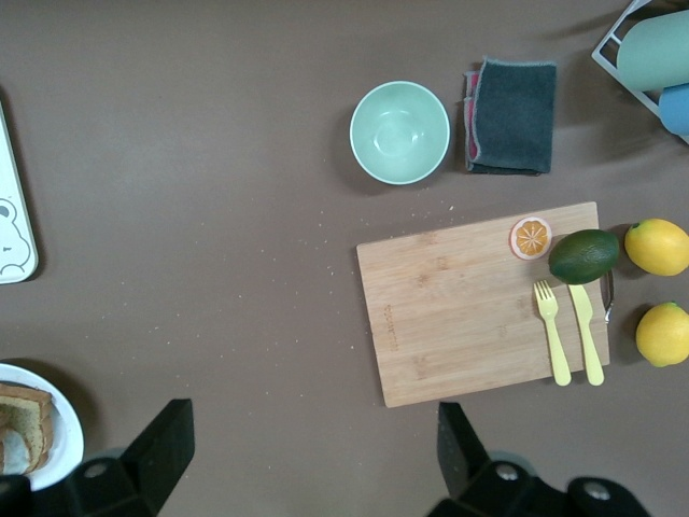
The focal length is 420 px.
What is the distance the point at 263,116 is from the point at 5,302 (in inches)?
17.29

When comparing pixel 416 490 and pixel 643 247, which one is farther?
pixel 416 490

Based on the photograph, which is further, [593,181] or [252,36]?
[593,181]

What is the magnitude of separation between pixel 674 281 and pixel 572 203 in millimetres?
193

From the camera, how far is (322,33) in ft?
1.73

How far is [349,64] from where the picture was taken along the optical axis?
53.3cm

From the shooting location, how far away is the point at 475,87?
524mm

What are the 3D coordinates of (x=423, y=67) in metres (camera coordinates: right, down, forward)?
(0.099, -0.249, 0.535)

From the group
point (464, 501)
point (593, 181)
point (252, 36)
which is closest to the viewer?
point (464, 501)

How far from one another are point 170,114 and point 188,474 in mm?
516

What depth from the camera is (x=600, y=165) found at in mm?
559

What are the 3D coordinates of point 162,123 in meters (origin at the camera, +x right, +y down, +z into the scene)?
(-0.241, -0.178, 0.539)

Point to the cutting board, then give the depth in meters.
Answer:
[484, 304], 0.570 meters

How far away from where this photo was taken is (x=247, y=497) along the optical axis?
62.5 centimetres

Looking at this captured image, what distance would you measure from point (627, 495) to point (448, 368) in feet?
1.65

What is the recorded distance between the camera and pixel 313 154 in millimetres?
549

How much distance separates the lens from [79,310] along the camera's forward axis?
0.58m

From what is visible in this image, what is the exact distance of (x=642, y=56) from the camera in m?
0.46
